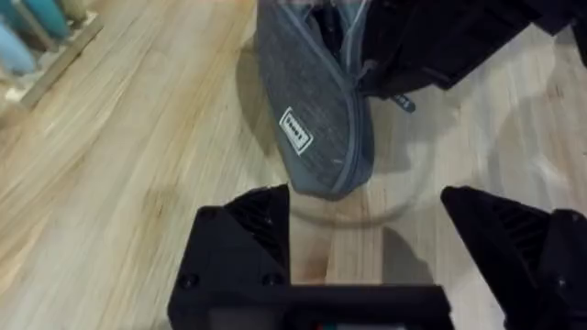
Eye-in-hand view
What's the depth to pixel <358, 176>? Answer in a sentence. The distance from the camera to pixel <358, 176> is 0.271 meters.
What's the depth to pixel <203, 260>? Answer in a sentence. The distance from the camera to pixel <203, 260> is 0.113 meters.
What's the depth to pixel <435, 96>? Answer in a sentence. The distance from the camera to pixel <435, 96> is 0.376 meters.
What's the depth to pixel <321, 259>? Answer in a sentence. The distance from the camera to pixel <321, 259> is 0.276 meters.
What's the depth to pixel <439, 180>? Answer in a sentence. The distance from the camera to pixel <439, 180> is 0.324 meters.
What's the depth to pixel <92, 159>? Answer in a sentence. The distance from the camera to pixel <92, 159> is 0.296 meters.
